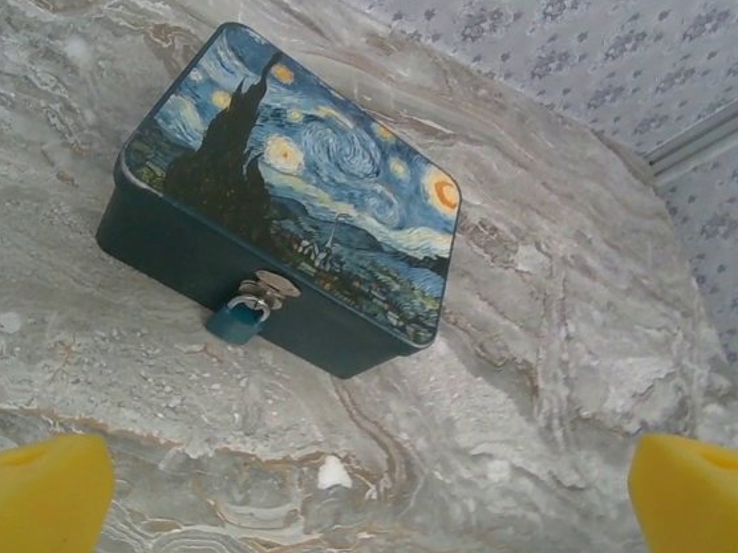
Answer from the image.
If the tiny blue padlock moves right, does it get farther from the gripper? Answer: No.
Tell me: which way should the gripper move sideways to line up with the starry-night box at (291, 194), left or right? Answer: left
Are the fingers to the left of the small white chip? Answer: No.
